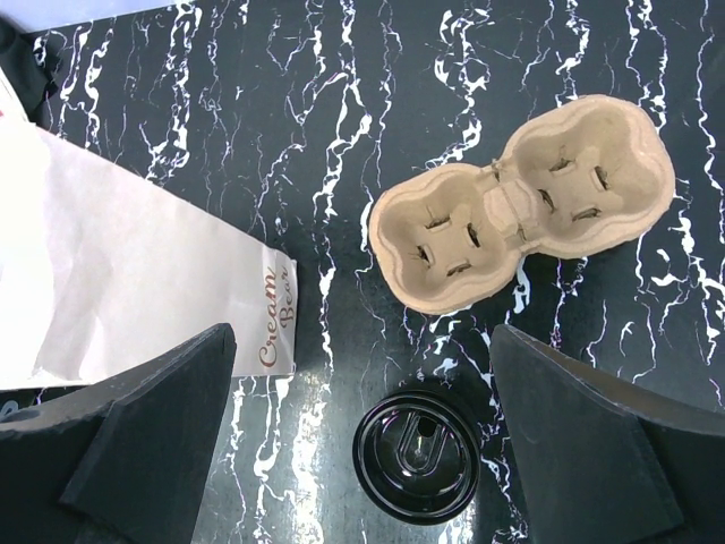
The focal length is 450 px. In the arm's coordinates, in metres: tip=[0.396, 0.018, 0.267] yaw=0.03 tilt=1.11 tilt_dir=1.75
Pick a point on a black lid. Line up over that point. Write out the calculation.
Black lid: pixel (414, 447)
Spot straight below the gripper: (445, 358)
Error right in the image ≈ -0.018 m
Error up in the image ≈ -0.064 m
Image right, in the arm's axes = (cos(yaw), sin(yaw)) = (cos(0.03), sin(0.03)) = (1.000, 0.030)
Image up, in the arm's axes = (-sin(yaw), cos(yaw)) = (-0.030, 1.000)
Move = error right · image right + error up · image up = -0.018 · (1.000, 0.030) + (-0.064) · (-0.030, 1.000) = (-0.016, -0.065) m
Target = tip + move = (0.396, 0.018) + (-0.016, -0.065) = (0.380, -0.047) m
Distance to move = √((-0.016)² + (-0.065)²) = 0.067 m
Lined up before the move (within 0.02 m)? 0.067 ≥ 0.02, so no
